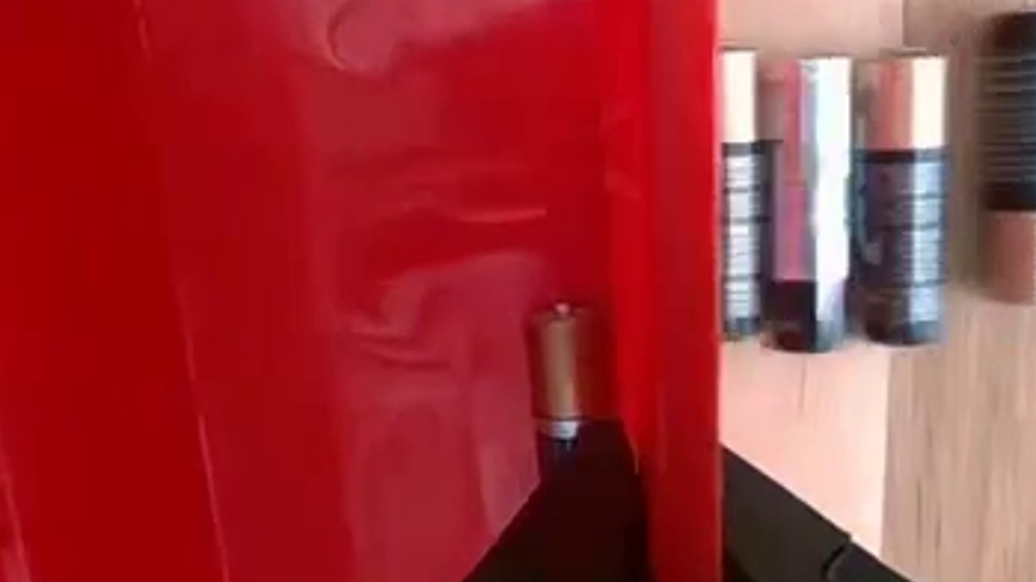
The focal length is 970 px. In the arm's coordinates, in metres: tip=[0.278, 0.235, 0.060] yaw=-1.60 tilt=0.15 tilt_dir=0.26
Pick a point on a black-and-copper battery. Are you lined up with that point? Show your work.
Black-and-copper battery: at (897, 221)
Spot straight below the gripper: (640, 320)
Offset right in the image ≈ 0.044 m
Offset up in the image ≈ 0.019 m
Image right, in the arm's axes = (cos(yaw), sin(yaw)) = (cos(-1.60), sin(-1.60)) = (-0.029, -1.000)
Image up, in the arm's axes = (-sin(yaw), cos(yaw)) = (1.000, -0.029)
Move = offset right * image right + offset up * image up = 0.044 * (-0.029, -1.000) + 0.019 * (1.000, -0.029) = (0.018, -0.045) m
Goal = tip + move = (0.278, 0.235) + (0.018, -0.045) = (0.296, 0.190) m
Length of the move = sqrt(0.018^2 + (-0.045)^2) = 0.048 m
Lined up (within 0.02 m)? 0.048 >= 0.02, so no
